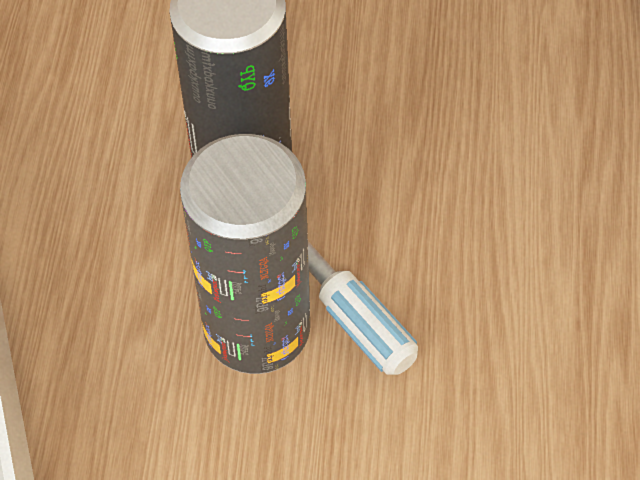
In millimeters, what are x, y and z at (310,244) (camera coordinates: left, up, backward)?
(5, -2, -736)

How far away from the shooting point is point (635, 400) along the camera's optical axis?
2.314 ft

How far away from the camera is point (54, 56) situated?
2.688 feet

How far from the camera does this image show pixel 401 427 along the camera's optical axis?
69.9cm

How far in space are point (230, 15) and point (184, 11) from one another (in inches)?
0.83

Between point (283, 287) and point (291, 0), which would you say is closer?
point (283, 287)

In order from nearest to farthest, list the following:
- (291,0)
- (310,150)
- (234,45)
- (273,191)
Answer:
(273,191) → (234,45) → (310,150) → (291,0)

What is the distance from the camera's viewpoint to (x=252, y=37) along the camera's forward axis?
65.5 centimetres

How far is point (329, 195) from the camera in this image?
0.769 meters

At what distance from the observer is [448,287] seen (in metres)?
0.739

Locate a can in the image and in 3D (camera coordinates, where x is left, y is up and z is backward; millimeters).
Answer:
[249,250], at (29, -4, -611)

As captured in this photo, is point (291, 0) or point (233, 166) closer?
point (233, 166)

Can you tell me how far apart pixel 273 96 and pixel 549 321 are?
178 millimetres

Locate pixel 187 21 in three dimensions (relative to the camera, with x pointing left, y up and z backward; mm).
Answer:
(60, 98, -658)

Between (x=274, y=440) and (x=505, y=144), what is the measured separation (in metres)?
0.210

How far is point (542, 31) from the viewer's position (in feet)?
2.708

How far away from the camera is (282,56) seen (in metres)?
0.682

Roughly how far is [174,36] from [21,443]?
0.199 metres
